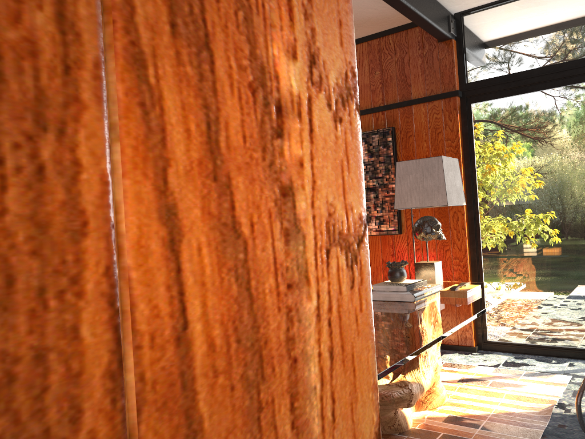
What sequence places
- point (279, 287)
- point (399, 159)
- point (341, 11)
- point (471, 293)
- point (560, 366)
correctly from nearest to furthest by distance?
point (279, 287)
point (341, 11)
point (471, 293)
point (560, 366)
point (399, 159)

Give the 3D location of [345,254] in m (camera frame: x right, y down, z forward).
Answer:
(0.03, 0.02, 0.25)

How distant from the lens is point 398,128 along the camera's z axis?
4.11 meters

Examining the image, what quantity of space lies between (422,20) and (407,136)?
3.06 feet

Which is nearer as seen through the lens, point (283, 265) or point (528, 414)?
point (283, 265)

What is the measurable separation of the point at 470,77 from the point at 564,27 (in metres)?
0.68

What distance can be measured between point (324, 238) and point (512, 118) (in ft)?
12.7

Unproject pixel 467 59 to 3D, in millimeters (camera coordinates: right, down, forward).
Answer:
(1332, -1214, 3853)

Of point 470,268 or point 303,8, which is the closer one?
point 303,8

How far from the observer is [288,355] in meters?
0.20

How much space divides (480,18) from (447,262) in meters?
1.85

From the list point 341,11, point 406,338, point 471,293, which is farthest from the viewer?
point 471,293

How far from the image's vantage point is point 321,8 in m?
0.24

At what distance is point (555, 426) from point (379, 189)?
2.20m

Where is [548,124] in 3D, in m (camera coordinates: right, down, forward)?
(1.79, -0.66, 3.54)

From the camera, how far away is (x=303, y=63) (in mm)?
225

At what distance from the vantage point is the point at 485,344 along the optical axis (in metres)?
3.82

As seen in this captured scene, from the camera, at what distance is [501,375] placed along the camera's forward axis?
3226 millimetres

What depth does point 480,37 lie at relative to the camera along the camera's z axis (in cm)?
379

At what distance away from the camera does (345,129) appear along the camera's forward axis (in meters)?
0.25

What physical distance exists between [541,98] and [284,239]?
3878 mm

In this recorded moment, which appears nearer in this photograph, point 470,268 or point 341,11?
point 341,11

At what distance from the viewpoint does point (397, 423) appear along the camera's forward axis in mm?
2408
